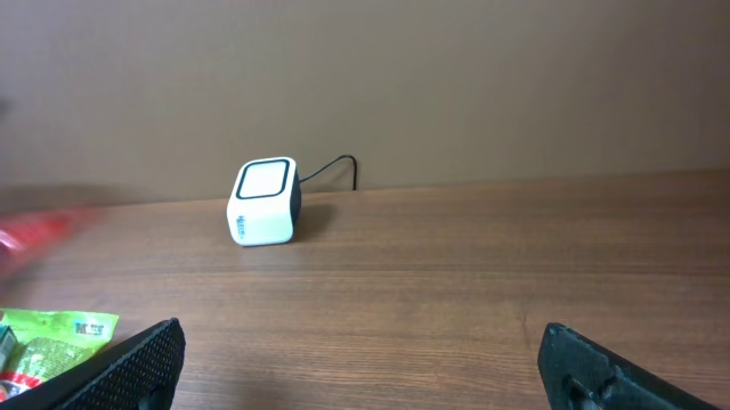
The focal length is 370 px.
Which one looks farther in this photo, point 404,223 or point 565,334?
point 404,223

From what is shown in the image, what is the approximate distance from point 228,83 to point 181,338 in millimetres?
569

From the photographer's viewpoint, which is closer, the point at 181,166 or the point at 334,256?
the point at 334,256

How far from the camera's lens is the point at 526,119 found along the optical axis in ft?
1.798

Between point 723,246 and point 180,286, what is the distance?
0.608 meters

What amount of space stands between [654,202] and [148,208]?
0.819 m

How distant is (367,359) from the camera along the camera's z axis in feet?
1.039

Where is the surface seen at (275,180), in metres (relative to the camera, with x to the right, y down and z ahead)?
(-0.122, -0.033, 0.526)

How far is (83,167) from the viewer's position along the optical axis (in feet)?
2.347

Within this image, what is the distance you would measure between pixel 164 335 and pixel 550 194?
556 mm

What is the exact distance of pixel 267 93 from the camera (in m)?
0.589

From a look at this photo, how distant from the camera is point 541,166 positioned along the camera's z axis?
22.80 inches

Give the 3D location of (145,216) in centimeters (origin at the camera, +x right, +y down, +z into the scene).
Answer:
(-39.2, 2.4, 66.8)

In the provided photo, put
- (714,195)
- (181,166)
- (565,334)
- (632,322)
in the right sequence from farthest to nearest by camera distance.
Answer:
(181,166), (714,195), (632,322), (565,334)

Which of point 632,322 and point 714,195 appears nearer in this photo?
point 632,322

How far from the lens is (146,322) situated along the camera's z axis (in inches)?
15.69

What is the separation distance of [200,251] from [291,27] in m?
0.349

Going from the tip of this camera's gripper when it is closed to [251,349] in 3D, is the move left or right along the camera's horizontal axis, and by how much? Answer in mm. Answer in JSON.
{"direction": "left", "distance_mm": 102}

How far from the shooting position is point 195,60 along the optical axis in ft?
1.908

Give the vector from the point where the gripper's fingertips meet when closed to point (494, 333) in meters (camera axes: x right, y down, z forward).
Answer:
(0.117, 0.079, 0.228)

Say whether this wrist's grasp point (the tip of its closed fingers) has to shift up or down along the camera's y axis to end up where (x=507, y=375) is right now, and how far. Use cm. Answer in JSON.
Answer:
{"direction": "down", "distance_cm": 9.8}

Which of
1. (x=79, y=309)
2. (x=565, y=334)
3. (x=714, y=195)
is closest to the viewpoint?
(x=565, y=334)

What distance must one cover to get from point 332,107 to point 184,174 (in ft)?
1.045

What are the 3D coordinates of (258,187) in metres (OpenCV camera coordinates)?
(-0.145, -0.023, 0.521)

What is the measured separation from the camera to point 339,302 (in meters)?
0.387

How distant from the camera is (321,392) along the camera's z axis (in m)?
0.293

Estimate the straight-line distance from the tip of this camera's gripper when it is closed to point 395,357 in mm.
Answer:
241
